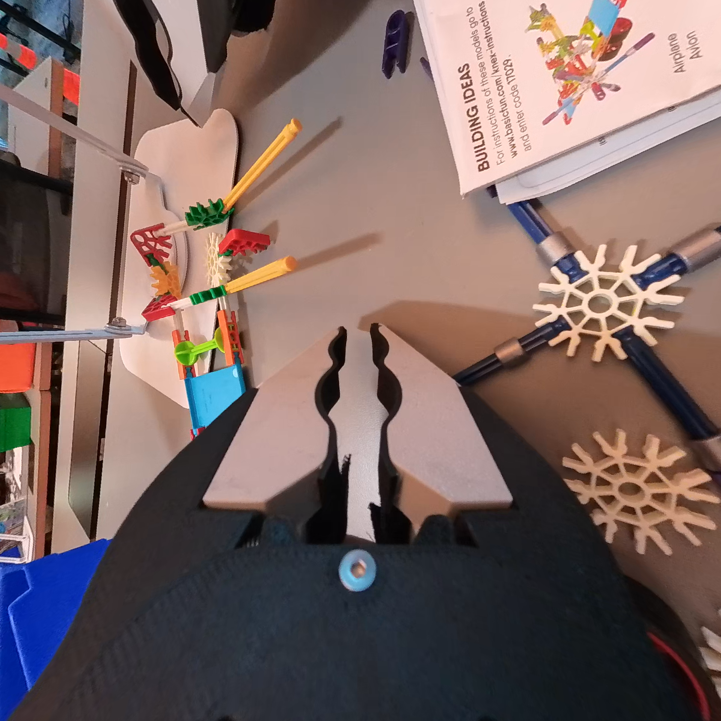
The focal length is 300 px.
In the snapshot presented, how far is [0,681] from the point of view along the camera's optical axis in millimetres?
207

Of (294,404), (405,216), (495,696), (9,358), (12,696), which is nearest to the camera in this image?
(495,696)

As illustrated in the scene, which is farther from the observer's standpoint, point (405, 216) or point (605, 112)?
point (405, 216)

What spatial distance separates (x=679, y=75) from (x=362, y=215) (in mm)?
114

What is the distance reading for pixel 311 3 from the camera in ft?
0.567

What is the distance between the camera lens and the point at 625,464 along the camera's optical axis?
0.101m

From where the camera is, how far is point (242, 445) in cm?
7.5

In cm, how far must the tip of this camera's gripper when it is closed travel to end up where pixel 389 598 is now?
11.8

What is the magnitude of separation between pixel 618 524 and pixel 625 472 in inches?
0.80

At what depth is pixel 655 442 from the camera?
9.4 cm

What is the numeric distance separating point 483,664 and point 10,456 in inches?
91.80

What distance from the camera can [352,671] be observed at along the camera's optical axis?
0.130 feet

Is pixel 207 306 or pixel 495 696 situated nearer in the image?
pixel 495 696

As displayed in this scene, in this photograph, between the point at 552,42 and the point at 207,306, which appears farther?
the point at 207,306

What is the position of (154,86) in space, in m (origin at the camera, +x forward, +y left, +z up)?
(0.178, 0.121, 0.161)

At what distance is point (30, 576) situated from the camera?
184 mm

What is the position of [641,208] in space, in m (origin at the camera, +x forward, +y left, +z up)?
(0.098, -0.092, 0.049)

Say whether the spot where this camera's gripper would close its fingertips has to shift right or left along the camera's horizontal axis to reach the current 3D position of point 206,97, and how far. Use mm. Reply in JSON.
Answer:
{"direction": "left", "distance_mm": 89}

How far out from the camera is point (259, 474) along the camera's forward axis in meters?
0.069

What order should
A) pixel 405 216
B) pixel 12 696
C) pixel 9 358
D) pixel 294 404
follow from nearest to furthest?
1. pixel 294 404
2. pixel 405 216
3. pixel 12 696
4. pixel 9 358

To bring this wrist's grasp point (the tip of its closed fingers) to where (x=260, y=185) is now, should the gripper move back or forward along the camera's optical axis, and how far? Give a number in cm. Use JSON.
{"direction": "forward", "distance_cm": 4.8}

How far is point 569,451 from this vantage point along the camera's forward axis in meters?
0.111

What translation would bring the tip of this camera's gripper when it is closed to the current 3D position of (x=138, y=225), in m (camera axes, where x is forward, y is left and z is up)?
(0.138, 0.213, 0.114)

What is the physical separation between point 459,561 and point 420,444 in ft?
0.094

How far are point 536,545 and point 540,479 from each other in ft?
0.052

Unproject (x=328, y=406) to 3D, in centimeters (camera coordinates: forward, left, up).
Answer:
(10.1, 1.1, -1.6)

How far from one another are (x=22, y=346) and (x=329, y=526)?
5.521 ft
